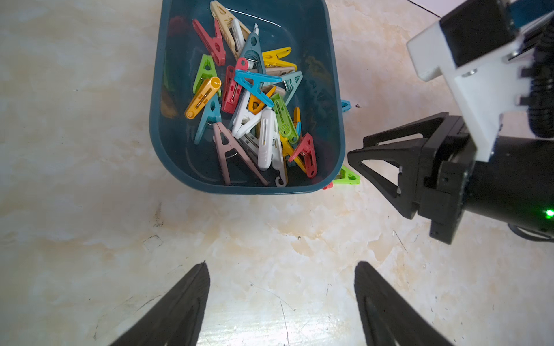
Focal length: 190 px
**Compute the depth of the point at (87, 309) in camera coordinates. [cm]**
14.7

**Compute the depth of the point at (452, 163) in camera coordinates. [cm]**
12.2

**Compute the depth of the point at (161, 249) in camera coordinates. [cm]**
17.2

